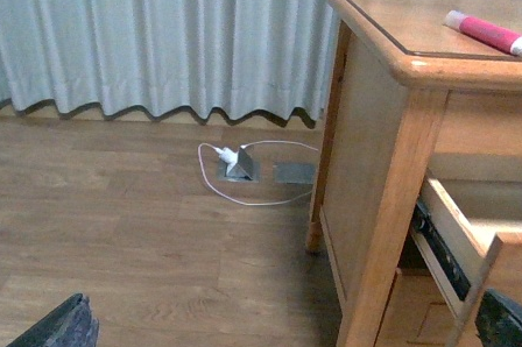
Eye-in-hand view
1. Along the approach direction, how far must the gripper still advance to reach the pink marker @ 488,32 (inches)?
14.5 inches ahead.
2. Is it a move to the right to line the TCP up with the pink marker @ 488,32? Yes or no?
yes
